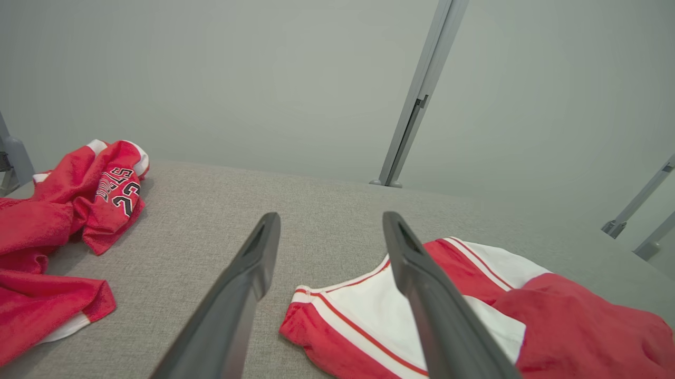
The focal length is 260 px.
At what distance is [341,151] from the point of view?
71.9cm

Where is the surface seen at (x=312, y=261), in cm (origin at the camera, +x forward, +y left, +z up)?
(27.2, 2.4, -8.2)

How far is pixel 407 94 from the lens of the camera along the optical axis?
2.165 feet

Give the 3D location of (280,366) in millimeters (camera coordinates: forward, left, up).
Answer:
(185, 40, -132)

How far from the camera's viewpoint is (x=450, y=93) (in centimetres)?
67.6

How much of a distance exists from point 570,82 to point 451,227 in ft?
2.094

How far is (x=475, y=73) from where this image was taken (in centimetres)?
65.3

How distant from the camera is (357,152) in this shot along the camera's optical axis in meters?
0.727

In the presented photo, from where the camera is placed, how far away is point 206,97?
1.963ft

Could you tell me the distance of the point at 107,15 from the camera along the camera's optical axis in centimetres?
48.6

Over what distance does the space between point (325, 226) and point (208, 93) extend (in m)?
0.467

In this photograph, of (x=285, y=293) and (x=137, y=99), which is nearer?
(x=285, y=293)

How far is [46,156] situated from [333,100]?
0.729 m

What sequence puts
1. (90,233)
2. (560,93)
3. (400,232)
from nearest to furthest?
(400,232)
(90,233)
(560,93)

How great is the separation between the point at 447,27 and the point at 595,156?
67.3 centimetres

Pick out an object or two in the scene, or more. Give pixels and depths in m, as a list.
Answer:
- garment [553, 327]: 0.183 m

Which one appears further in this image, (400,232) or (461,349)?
(400,232)

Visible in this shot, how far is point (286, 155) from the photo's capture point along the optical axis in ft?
2.305
